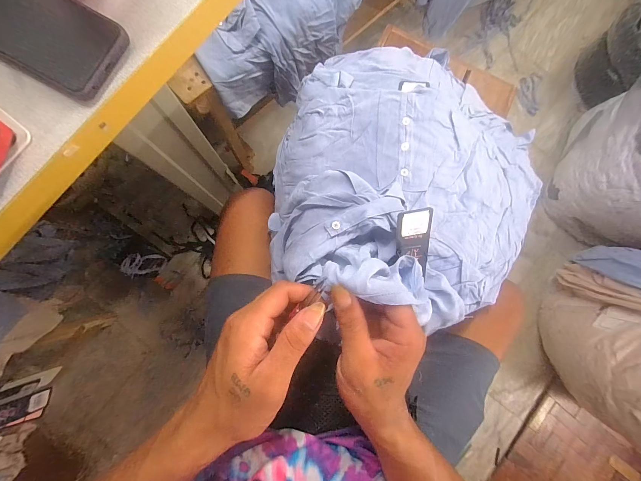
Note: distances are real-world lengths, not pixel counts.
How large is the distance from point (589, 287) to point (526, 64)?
2.959ft

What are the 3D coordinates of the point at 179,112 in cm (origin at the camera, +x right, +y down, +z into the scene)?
(-24.3, -22.2, 48.6)

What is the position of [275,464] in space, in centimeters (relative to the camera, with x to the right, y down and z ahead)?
(-4.3, 21.9, 27.2)

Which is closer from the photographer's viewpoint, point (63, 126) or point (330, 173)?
point (63, 126)

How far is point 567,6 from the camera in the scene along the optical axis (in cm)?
117.8

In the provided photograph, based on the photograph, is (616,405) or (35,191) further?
(616,405)

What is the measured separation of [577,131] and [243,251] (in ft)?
4.348

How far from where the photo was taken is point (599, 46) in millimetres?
1077

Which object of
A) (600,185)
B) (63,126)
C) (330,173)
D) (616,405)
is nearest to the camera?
(63,126)

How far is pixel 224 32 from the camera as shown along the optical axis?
562 mm

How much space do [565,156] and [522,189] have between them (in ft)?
2.695

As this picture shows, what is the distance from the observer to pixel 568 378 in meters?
0.872

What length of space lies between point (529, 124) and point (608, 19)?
23.64 inches

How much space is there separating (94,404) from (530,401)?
1.514 m

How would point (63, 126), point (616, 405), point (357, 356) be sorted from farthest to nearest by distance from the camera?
point (616, 405) > point (63, 126) > point (357, 356)

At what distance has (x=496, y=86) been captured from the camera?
0.618 m

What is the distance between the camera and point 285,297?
0.235 metres

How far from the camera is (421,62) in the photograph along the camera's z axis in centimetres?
44.4

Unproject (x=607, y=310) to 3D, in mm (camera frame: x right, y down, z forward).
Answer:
(851, 208, 822)

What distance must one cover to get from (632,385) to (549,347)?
0.979 feet

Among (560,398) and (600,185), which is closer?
(600,185)

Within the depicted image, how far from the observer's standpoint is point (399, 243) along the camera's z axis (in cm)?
36.4

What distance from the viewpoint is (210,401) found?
0.212m
